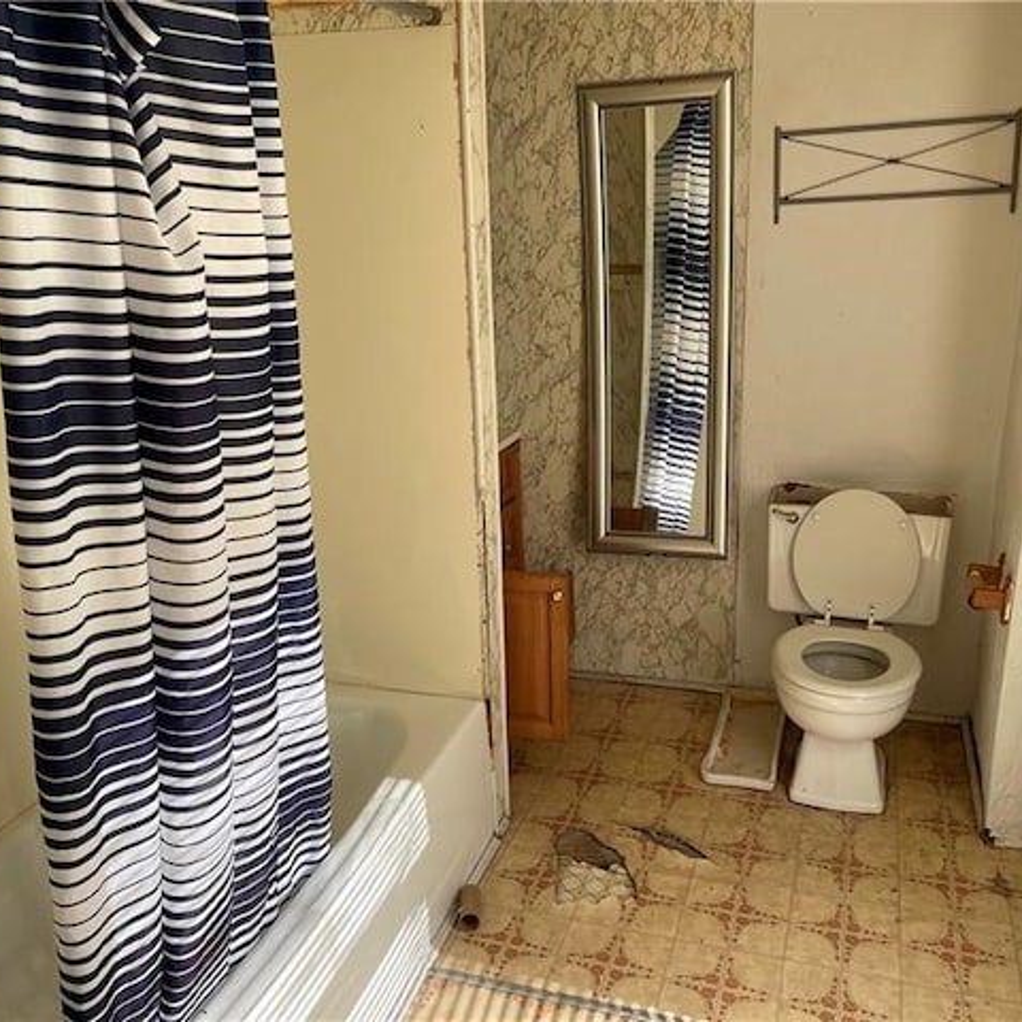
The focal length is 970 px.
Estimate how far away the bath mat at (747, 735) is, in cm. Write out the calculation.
Edges: (751, 693), (737, 788)
True span ~ 28.2 cm
Span in pixels = sqrt((751 - 737)**2 + (788 - 693)**2) = 96 px
Depth = focal length * true span / span in pixels = 970 * 28.2 / 96 = 284.9 cm
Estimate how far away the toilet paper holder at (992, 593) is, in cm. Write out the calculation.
Edges: (1002, 553), (1000, 624)
True span ~ 16.7 cm
Span in pixels = sqrt((1002 - 1000)**2 + (624 - 553)**2) = 71 px
Depth = focal length * true span / span in pixels = 970 * 16.7 / 71 = 228.2 cm
